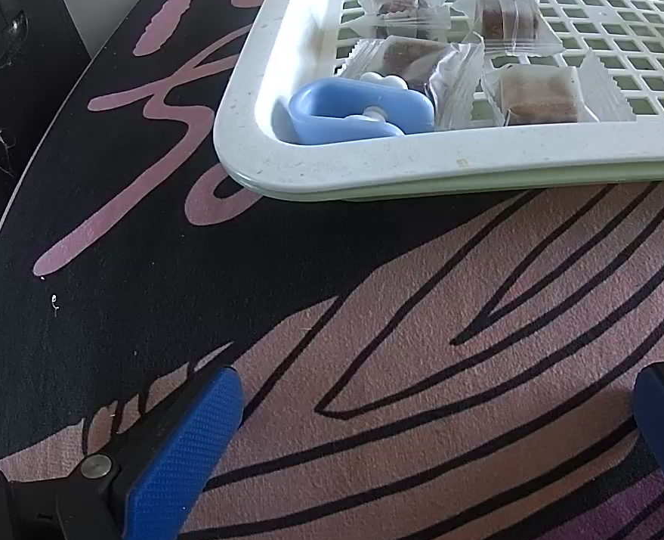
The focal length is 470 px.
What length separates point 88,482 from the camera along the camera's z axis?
6.9 centimetres

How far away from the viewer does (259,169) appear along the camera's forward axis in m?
0.11

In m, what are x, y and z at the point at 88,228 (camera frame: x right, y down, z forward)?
(-0.097, -0.014, 0.165)

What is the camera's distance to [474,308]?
4.77 inches

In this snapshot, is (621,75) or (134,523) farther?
(621,75)

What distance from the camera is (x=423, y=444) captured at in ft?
0.34

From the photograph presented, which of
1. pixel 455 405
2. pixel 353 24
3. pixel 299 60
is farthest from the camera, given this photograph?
pixel 353 24

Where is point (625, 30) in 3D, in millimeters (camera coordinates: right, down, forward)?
(133, -113, 164)

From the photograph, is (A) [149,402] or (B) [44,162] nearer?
(A) [149,402]

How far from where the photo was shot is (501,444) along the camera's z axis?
10.0 centimetres

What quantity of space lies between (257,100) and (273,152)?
0.94 inches

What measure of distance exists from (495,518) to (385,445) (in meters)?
0.03

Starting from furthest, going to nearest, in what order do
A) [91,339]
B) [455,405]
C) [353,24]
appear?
[353,24] > [91,339] > [455,405]

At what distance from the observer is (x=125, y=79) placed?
0.730 feet

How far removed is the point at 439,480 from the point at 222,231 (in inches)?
3.96

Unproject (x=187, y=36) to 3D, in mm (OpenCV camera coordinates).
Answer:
(-90, -129, 236)

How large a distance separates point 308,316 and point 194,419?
1.87 inches

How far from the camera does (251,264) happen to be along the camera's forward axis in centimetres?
14.2

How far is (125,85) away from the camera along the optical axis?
0.714 ft

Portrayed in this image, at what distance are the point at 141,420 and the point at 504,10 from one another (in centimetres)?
19.0

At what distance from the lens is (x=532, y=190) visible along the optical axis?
0.14 metres

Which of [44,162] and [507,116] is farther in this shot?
[44,162]

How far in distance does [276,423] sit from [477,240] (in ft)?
0.25
